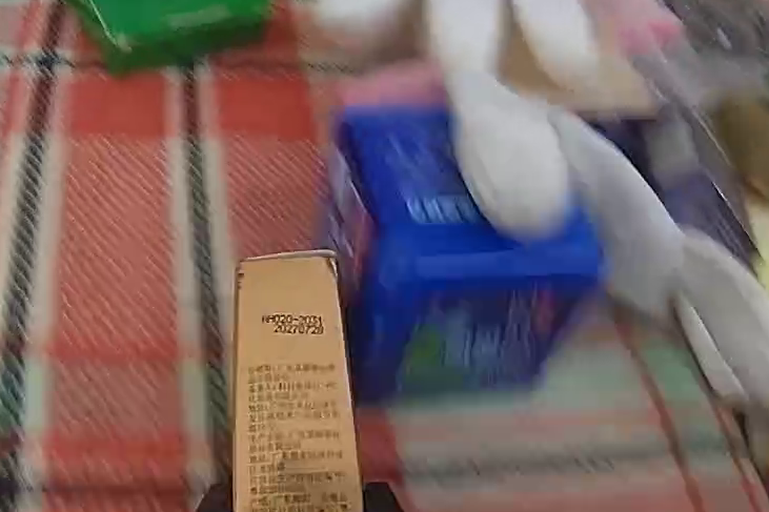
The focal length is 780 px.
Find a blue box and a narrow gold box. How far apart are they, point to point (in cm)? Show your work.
Blue box: at (460, 285), depth ≈ 15.8 cm
Narrow gold box: at (297, 432), depth ≈ 13.3 cm
Difference across the image ≈ 4.2 cm
Depth difference = 15.8 − 13.3 = 2.5 cm
Distance = √(difference across the image² + depth difference²) = √(4.2² + 2.5²) = 4.9 cm
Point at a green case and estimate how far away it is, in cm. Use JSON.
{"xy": [165, 1], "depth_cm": 25.8}
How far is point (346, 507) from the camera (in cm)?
12.4
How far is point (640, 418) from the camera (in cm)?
20.1
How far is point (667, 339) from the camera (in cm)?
22.1
